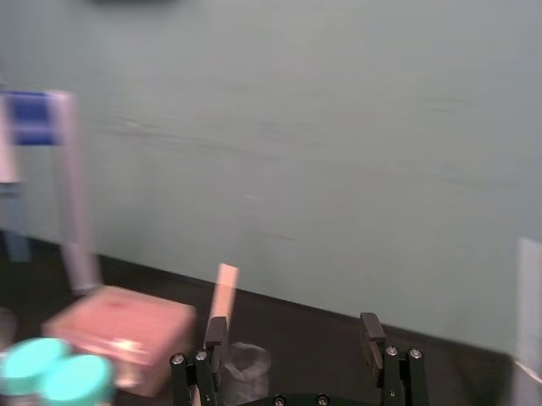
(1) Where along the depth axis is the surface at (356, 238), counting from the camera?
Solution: about 71.8 centimeters
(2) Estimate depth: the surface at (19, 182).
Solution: about 97.7 centimeters
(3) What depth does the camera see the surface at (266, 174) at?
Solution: about 73.9 centimeters
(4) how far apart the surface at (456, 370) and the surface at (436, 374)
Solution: about 2.7 centimeters
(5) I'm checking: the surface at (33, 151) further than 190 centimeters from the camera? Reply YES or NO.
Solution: NO
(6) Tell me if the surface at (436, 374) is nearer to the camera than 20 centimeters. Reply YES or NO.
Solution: NO
